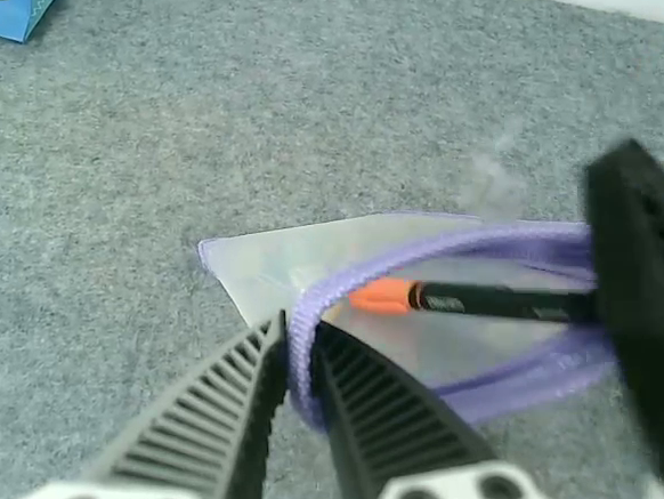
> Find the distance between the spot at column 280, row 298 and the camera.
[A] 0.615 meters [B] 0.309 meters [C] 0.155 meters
[B]
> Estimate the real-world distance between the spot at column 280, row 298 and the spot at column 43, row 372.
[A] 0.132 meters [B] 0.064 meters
[A]
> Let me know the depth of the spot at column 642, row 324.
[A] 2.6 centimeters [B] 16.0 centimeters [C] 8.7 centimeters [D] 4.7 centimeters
[C]
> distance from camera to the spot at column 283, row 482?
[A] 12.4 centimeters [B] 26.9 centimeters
[B]
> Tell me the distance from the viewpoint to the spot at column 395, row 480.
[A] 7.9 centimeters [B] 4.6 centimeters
[A]
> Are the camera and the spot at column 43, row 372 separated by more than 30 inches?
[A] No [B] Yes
[A]
